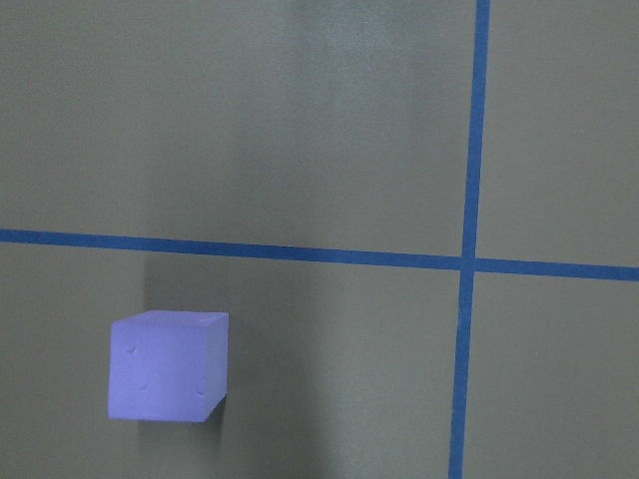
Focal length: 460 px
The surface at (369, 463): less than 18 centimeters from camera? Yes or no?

no

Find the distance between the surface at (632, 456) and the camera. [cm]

around 33.8 centimeters

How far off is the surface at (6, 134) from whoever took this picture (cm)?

around 35.3 centimeters

